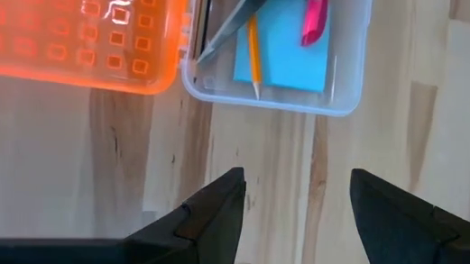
The axial distance from the jaws to the orange perforated lid is 12.6 cm.
In the gripper's frame, the pencil seen at (x=253, y=27) sits relative to its pointing line, up or down, at 5.5 cm up.
In the plane perpendicular to the gripper's axis, the tool must move to align with the orange perforated lid by 14.8 cm left and 5.9 cm up.
